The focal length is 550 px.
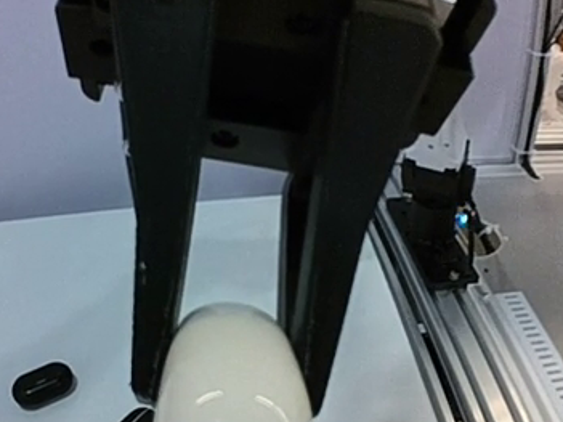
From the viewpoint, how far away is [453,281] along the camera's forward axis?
0.634 metres

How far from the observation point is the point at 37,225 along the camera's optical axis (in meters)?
0.781

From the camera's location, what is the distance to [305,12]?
4.23 inches

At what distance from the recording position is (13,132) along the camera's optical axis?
78.0 cm

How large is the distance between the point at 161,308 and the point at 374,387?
46.2 cm

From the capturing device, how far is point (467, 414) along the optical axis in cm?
48.0

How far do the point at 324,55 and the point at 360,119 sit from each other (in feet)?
0.081

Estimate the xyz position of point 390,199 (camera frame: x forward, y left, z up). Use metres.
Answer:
(0.785, -0.158, 0.017)

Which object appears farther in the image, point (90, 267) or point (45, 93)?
point (45, 93)

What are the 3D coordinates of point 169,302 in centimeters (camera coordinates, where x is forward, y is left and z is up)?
(9.3, 1.9, -1.6)

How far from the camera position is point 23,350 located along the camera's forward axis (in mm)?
558

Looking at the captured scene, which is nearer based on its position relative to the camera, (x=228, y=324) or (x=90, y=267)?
(x=228, y=324)

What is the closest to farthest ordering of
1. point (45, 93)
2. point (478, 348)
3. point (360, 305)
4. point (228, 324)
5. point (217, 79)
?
point (228, 324), point (217, 79), point (478, 348), point (360, 305), point (45, 93)

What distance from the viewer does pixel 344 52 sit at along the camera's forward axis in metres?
0.099

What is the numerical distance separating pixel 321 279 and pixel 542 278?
2.114 ft

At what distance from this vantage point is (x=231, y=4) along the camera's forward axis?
0.106 metres

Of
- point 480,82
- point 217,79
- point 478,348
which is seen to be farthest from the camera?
point 480,82

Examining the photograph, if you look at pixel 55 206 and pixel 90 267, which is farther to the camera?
pixel 55 206

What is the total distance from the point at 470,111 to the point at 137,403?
2.227ft

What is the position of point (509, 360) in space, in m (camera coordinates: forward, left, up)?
(0.533, -0.245, -0.152)

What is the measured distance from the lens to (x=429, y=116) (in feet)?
0.474

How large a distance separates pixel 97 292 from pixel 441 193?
436 mm

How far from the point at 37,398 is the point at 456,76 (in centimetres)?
50.7
